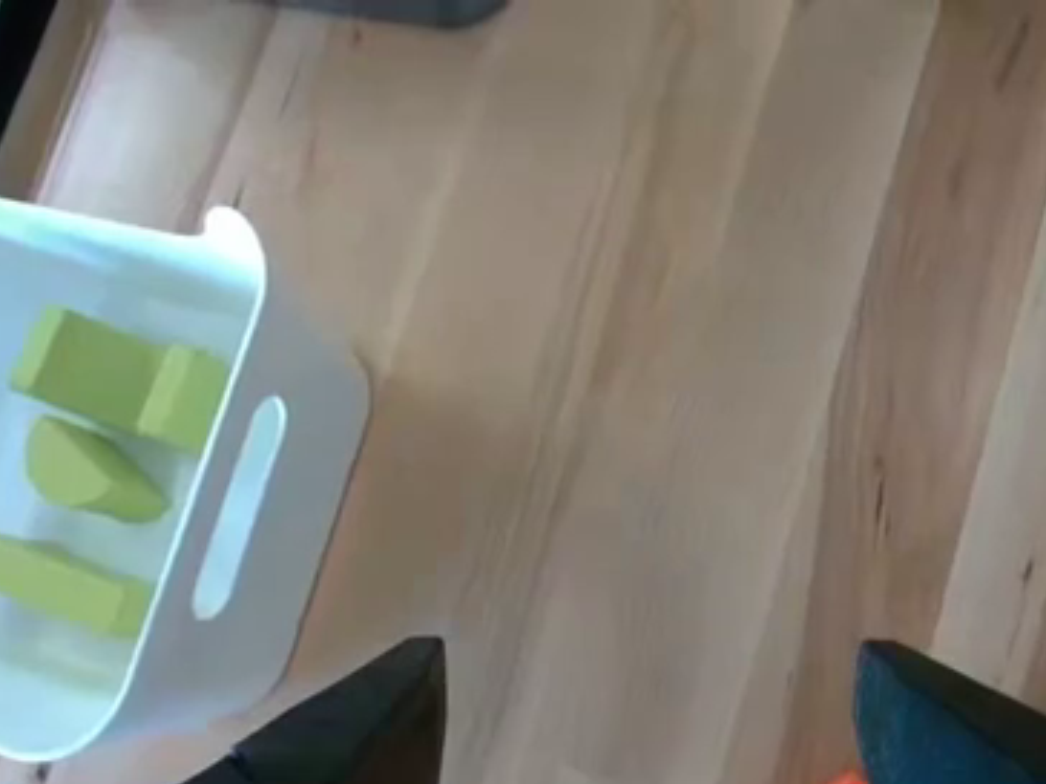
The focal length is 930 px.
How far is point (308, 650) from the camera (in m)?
0.29
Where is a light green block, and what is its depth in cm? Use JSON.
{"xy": [193, 374], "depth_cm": 26.8}
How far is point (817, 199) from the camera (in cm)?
28.1
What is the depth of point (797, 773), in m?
0.25
